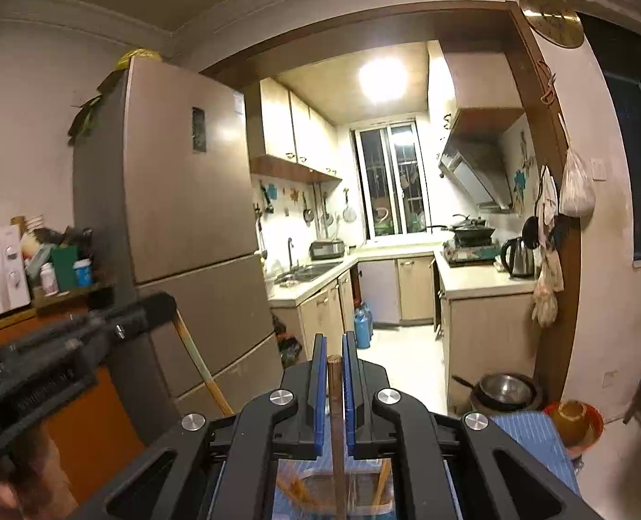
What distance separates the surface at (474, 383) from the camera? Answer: Approximately 1.30 m.
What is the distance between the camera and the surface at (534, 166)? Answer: Roughly 1.11 m from the viewpoint.
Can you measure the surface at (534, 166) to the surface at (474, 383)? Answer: Somewhere around 1.21 m.
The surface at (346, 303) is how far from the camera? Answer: I'd say 2.39 m.
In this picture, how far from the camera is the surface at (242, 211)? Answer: Roughly 1.07 m.
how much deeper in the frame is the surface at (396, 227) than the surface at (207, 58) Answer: The gap is 2.06 m.
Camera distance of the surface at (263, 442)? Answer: Looks like 0.06 m.
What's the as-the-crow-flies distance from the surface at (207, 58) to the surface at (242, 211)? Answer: About 1.03 m apart.
